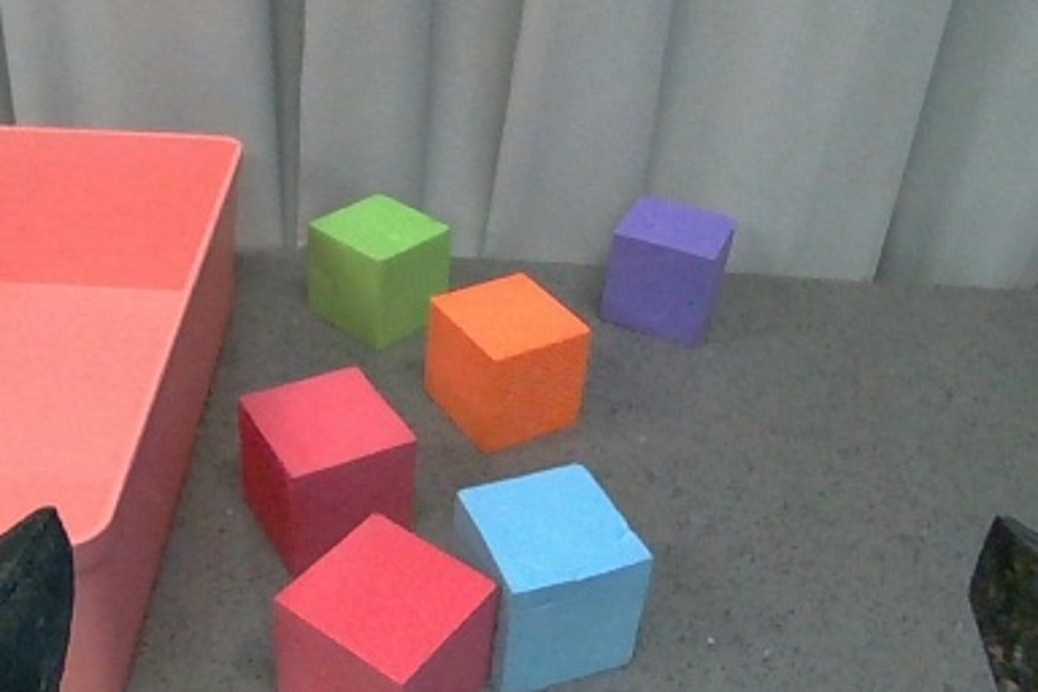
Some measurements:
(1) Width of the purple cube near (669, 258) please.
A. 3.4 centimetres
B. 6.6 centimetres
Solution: B
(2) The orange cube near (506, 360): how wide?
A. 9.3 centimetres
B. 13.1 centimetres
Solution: A
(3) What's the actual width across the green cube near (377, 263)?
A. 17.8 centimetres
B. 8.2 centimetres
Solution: B
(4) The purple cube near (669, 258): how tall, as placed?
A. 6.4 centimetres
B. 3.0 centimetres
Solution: A
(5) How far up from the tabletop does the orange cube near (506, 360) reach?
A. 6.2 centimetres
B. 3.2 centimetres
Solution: A
